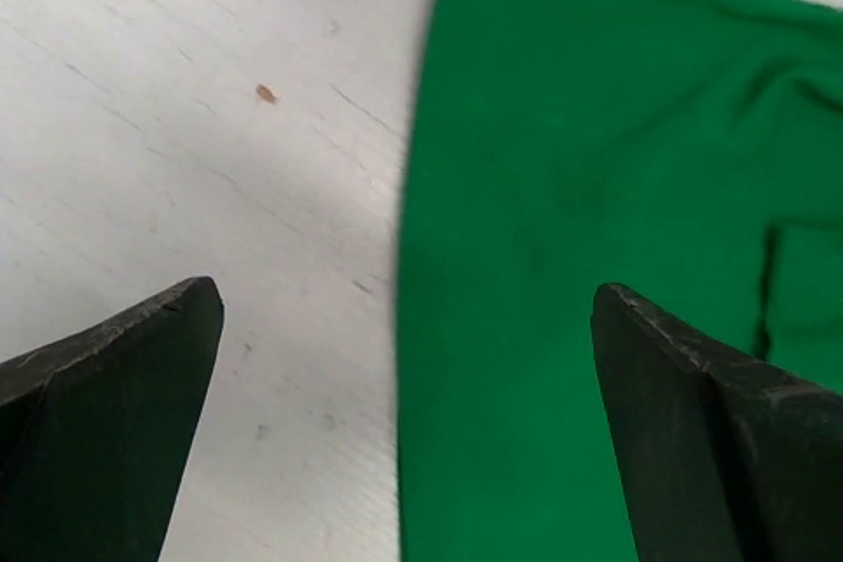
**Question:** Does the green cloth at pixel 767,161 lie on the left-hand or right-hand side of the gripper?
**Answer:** right

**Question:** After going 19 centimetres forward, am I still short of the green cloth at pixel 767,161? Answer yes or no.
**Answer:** no

